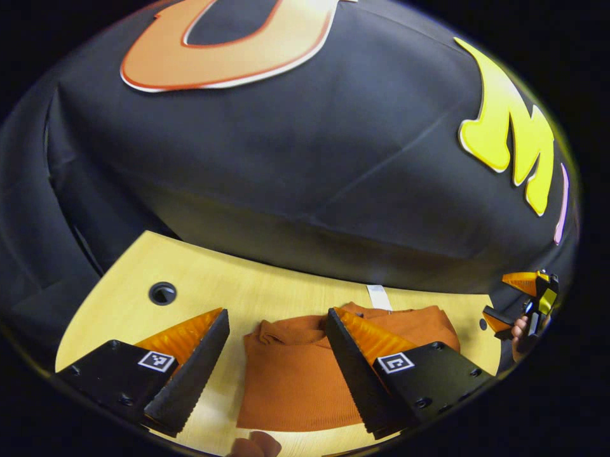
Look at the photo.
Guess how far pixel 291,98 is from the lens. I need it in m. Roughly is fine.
0.14m
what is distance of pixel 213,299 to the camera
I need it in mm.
335mm
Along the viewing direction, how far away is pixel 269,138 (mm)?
179mm
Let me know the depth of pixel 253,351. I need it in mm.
271mm
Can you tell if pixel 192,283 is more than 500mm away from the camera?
no
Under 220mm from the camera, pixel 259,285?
no
